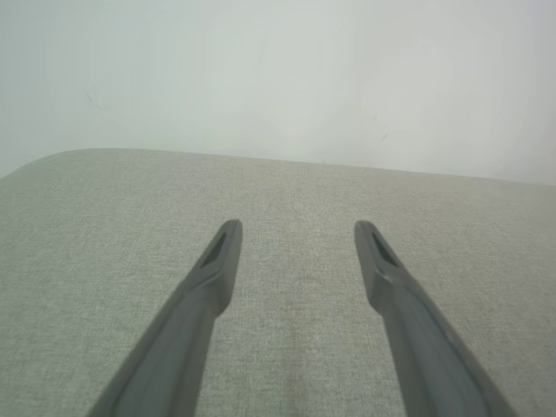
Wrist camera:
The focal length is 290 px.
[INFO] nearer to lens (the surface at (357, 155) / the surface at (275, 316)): surface at (275, 316)
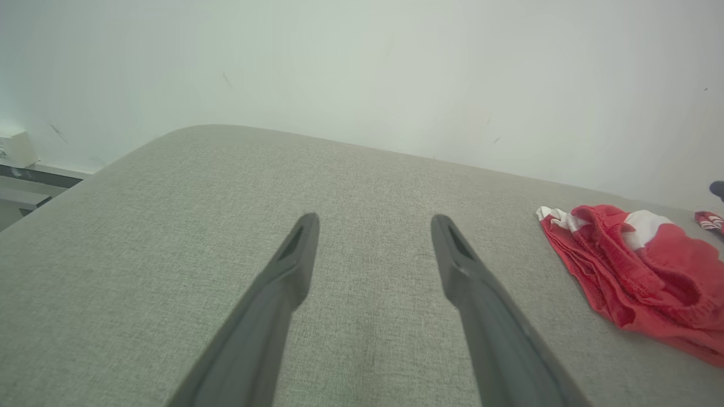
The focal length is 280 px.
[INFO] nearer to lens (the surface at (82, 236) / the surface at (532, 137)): surface at (82, 236)
